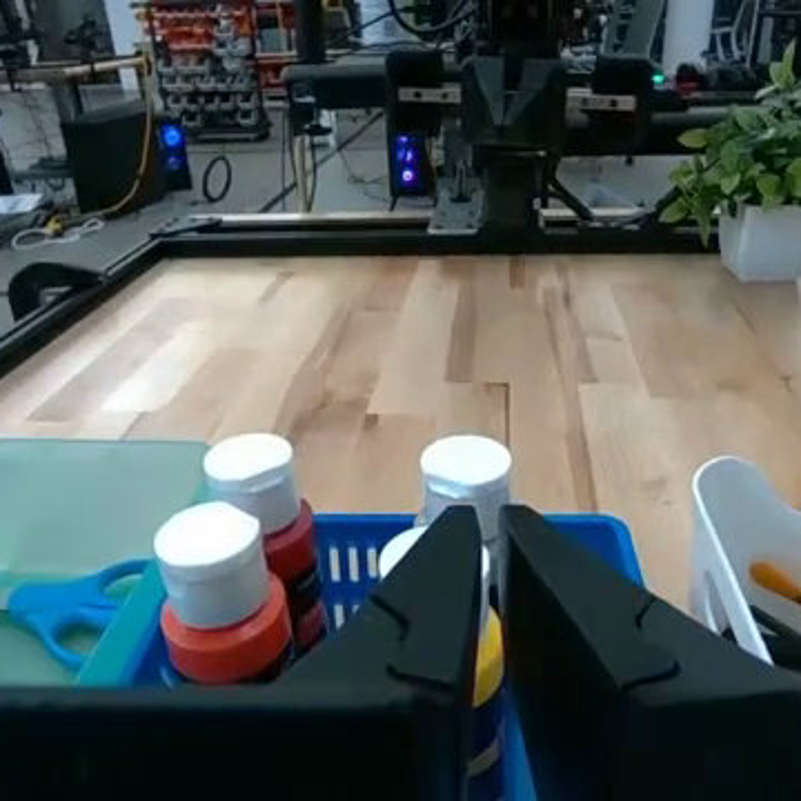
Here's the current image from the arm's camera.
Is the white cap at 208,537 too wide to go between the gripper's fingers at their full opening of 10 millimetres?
yes
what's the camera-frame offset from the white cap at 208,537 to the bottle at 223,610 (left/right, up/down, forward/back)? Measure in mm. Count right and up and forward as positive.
[5, -18, -3]
